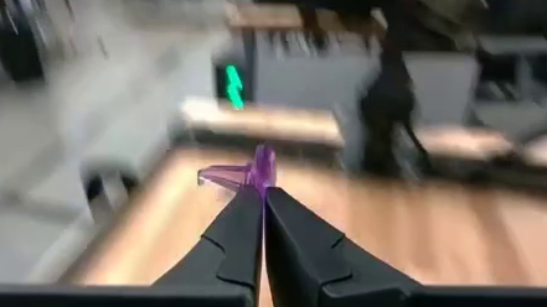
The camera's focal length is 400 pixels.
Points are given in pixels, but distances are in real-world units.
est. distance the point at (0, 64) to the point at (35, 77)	53.4cm
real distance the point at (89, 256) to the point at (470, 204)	55.3cm
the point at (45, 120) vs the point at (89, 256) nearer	The point at (89, 256)
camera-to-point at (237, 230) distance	7.7cm
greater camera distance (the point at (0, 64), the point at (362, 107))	The point at (0, 64)
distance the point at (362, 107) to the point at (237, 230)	60.5cm
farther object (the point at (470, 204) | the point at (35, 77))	The point at (35, 77)
